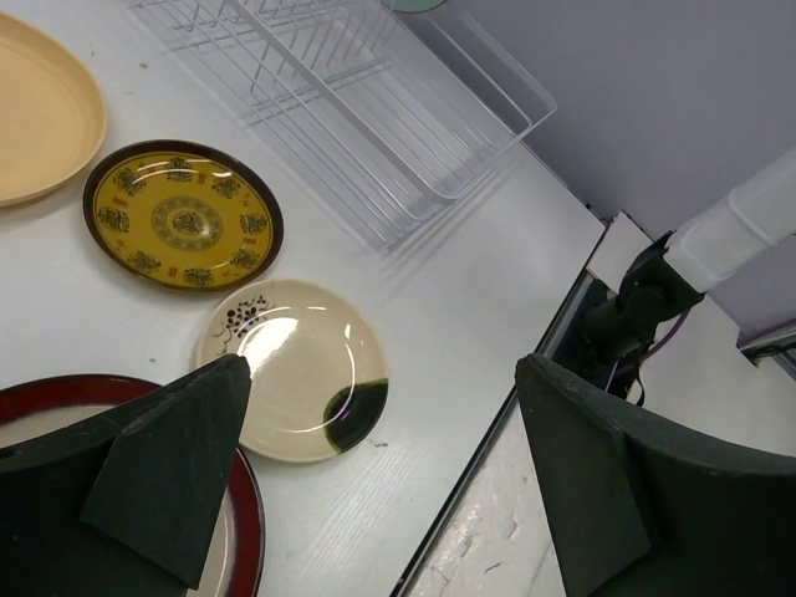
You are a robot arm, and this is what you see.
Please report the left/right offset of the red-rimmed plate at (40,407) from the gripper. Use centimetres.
21 cm left.
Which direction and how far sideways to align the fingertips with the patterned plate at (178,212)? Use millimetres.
179 mm left.
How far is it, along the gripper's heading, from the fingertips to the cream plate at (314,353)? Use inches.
Approx. 6 in.
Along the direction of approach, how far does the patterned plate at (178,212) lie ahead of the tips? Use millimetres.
Approx. 233 mm.
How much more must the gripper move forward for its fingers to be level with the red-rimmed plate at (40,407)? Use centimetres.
Approx. 5 cm.
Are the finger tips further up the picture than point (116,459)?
Yes.
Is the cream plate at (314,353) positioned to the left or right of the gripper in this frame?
Left.
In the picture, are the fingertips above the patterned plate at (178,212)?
No.
